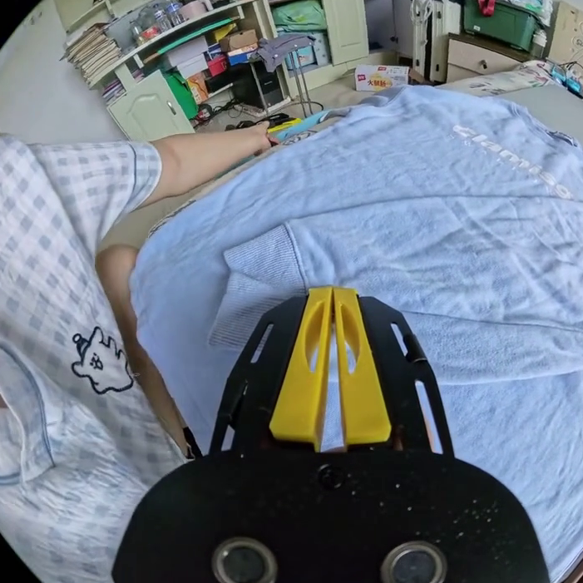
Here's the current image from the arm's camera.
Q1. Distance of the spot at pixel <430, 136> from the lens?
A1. 293 millimetres

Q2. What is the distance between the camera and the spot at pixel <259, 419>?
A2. 64 millimetres

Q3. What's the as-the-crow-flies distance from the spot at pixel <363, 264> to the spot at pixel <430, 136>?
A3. 283 millimetres

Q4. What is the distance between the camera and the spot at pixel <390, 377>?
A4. 69 millimetres

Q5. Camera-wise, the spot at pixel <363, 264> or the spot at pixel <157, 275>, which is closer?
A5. the spot at pixel <363, 264>

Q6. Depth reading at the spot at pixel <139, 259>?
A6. 345 millimetres

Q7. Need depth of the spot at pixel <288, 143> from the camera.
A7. 386 millimetres

